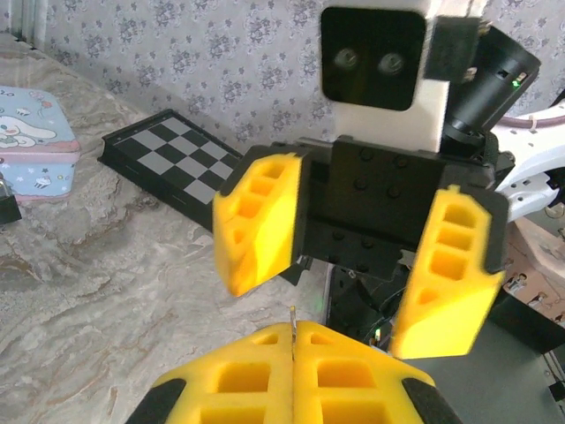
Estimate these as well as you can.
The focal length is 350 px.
Direction to move the gripper sideways, away from the padlock @ 7,205: right.
To reach the horizontal middle of the picture, the pale blue tin @ 35,146 must slide right.
